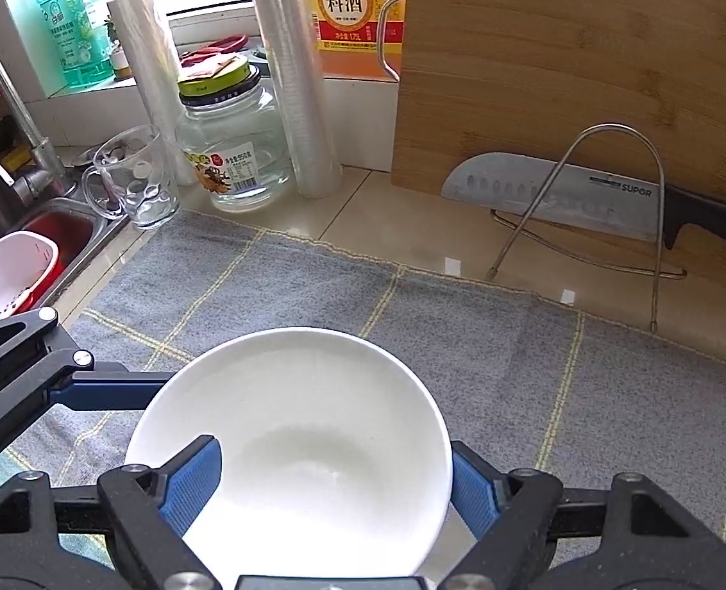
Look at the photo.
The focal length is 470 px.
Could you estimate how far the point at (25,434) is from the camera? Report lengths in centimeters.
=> Approximately 31.2cm.
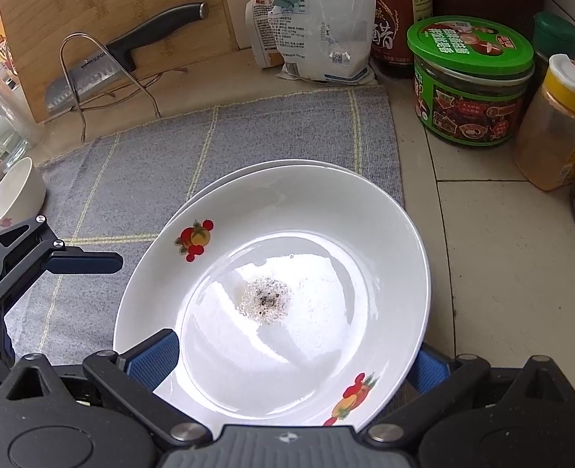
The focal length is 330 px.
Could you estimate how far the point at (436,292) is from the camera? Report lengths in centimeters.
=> Approximately 19.5cm.
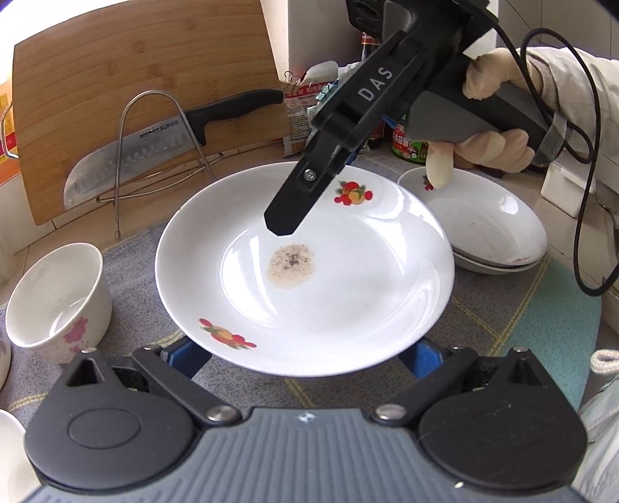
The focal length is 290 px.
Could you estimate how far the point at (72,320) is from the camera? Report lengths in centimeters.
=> Approximately 13.7cm.
